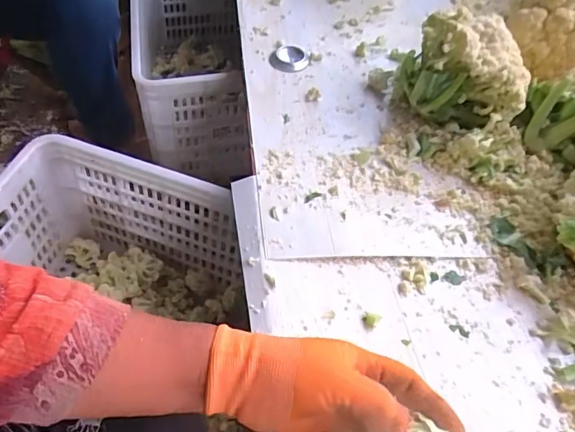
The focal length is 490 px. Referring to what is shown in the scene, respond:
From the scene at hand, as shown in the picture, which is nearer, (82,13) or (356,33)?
(82,13)

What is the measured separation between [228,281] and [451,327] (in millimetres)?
416

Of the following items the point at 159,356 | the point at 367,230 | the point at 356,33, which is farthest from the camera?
the point at 356,33

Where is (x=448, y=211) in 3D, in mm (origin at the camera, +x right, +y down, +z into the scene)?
(195, -8, 654)

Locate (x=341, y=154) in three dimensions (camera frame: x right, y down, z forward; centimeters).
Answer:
(6.8, -8.6, 68.9)

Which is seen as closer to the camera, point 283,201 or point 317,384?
point 317,384

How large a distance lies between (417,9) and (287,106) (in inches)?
14.79

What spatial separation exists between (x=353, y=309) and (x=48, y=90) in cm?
99.3

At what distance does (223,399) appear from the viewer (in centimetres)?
34.9

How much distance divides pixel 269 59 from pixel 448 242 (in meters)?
0.397

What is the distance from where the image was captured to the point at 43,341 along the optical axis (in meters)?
0.300

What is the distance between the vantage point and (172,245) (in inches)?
33.50

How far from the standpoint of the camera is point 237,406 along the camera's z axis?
34.7 cm

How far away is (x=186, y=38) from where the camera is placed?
125.1 cm

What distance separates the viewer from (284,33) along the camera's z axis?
2.704 feet

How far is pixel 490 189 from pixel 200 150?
21.67 inches

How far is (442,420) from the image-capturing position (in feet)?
1.173

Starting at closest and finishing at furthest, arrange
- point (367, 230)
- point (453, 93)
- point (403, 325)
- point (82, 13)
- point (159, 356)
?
1. point (159, 356)
2. point (403, 325)
3. point (367, 230)
4. point (453, 93)
5. point (82, 13)

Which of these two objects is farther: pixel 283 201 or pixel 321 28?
pixel 321 28

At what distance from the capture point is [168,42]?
125.2 cm

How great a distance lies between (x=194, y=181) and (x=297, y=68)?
25.1cm

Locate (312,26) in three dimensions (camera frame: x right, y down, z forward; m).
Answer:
(0.037, -0.329, 0.844)

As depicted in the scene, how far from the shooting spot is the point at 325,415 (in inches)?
13.51
